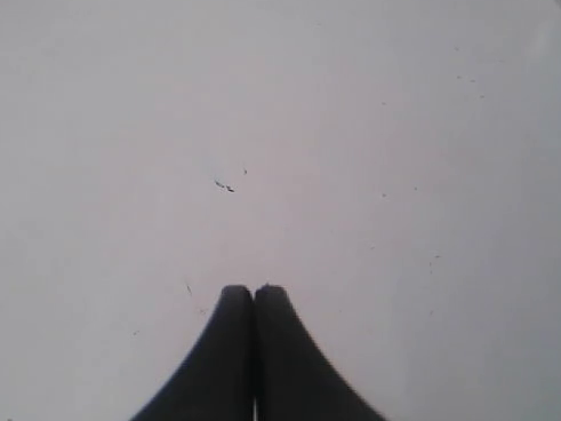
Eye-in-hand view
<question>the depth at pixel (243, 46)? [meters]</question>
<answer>0.416 meters</answer>
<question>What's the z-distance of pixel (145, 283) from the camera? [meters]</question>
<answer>0.310 meters</answer>
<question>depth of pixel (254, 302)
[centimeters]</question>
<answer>10.9 centimeters</answer>
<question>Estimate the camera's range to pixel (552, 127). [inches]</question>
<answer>14.1 inches</answer>
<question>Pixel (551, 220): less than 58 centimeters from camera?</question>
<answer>yes</answer>
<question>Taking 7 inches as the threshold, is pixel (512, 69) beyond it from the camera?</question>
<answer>yes</answer>
